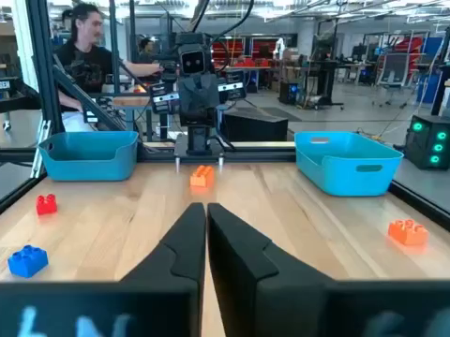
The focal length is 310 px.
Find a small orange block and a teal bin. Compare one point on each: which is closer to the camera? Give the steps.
Small orange block: pixel (408, 232), depth ≈ 42.5 cm
Teal bin: pixel (349, 164), depth ≈ 54.3 cm
Comparison: 42.5 < 54.3
Closer: small orange block
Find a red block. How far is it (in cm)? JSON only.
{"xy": [45, 202], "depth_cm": 52.6}
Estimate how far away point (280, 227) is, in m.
0.475
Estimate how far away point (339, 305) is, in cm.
3.9
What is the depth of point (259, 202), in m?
0.556
